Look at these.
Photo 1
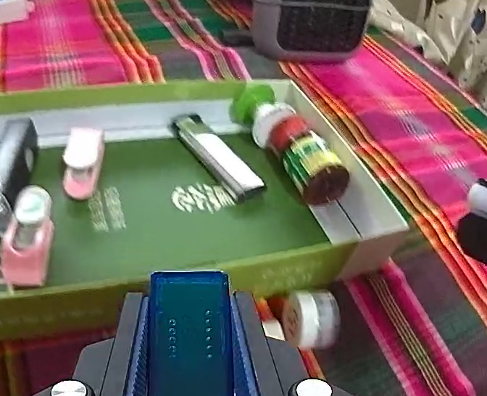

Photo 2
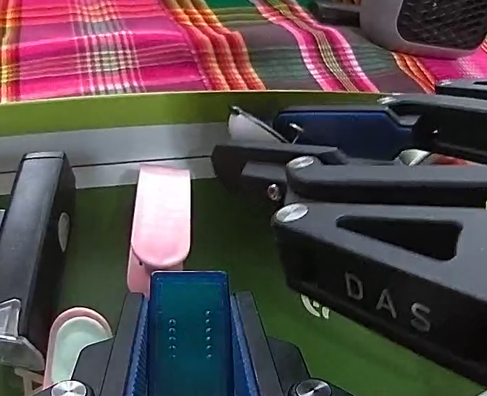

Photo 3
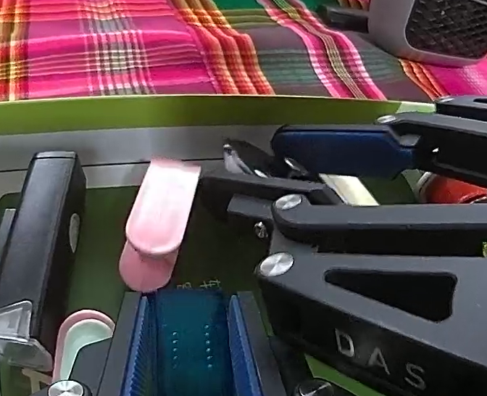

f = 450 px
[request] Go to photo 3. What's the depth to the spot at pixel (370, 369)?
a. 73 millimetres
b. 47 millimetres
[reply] a.
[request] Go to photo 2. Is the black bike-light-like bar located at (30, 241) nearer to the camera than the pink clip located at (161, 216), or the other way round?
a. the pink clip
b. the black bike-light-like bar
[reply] b.
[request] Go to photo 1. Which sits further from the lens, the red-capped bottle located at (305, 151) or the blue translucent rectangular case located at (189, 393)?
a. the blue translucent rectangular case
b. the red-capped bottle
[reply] b.
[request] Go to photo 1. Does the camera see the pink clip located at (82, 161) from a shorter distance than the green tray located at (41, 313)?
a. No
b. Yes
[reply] a.
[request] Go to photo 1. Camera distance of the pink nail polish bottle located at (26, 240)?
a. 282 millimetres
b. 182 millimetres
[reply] b.
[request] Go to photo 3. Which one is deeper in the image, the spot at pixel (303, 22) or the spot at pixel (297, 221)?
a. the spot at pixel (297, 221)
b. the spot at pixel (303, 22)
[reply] b.
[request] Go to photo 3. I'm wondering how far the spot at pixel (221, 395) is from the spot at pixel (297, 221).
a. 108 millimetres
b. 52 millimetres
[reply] b.
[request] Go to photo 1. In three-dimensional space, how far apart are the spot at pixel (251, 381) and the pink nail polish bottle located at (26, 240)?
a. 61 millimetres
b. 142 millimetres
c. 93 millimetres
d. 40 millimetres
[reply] b.
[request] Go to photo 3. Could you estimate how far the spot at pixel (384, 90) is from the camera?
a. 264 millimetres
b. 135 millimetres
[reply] a.
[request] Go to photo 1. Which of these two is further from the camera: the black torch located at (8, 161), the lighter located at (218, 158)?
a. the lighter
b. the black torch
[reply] a.
